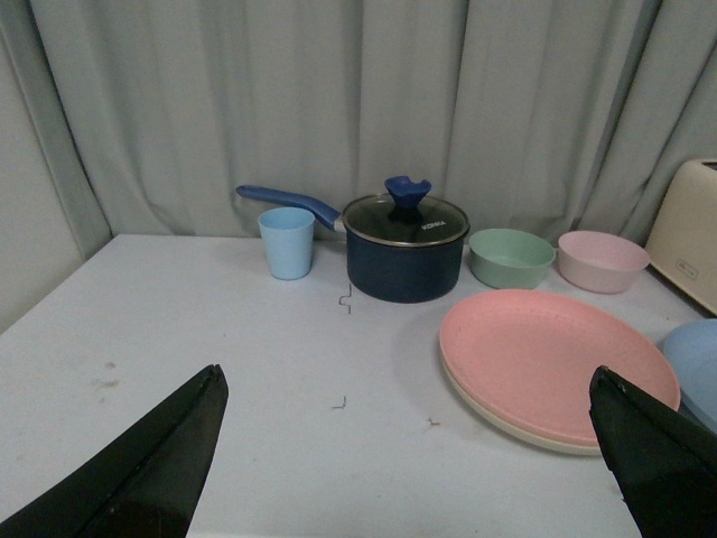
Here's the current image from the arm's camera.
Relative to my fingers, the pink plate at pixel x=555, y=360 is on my right.
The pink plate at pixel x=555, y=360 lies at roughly 48 centimetres from the camera.
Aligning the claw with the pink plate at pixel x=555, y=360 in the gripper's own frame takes 20 centimetres to the right and 25 centimetres down.
